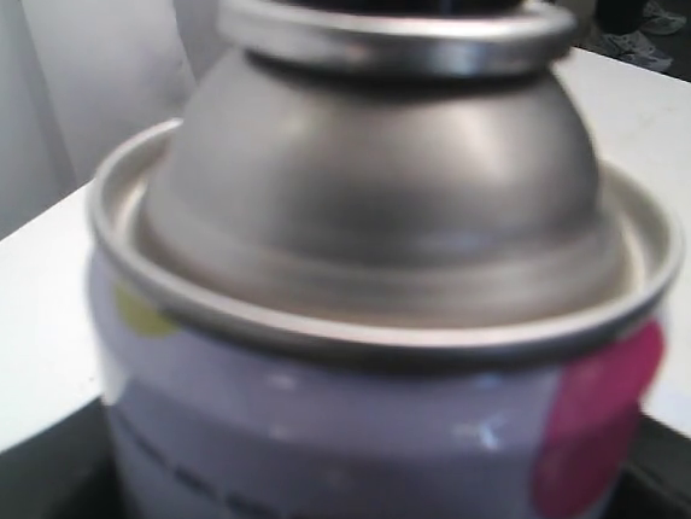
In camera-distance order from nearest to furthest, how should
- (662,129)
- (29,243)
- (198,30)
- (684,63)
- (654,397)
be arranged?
(654,397) < (29,243) < (662,129) < (198,30) < (684,63)

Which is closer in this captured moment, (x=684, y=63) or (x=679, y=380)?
(x=679, y=380)

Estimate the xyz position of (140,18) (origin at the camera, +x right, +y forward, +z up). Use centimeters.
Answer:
(-19.7, 56.8, 23.1)

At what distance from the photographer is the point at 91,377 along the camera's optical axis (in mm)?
386

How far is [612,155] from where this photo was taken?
0.527 meters

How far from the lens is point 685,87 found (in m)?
0.594

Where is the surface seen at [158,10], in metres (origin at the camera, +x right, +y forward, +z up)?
(-0.182, 0.574, 0.242)

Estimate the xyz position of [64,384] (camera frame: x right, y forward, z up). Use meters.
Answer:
(-0.178, 0.383, -0.079)

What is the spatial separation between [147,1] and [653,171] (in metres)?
0.487

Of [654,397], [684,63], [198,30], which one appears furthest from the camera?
[684,63]

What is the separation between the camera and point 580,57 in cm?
63.0

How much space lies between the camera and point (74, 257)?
451 millimetres

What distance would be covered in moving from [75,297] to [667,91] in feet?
1.871

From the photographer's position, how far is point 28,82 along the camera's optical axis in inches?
22.37

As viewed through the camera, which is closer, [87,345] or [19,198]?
[87,345]

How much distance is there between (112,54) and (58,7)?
6.0 cm

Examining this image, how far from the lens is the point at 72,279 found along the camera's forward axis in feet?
1.435

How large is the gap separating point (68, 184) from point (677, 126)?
24.54 inches

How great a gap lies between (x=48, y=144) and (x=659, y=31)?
6.678ft

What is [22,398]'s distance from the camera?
37.7 cm

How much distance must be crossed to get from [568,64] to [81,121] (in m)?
0.512

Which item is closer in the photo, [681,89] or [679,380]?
[679,380]

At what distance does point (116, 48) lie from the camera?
0.574 metres
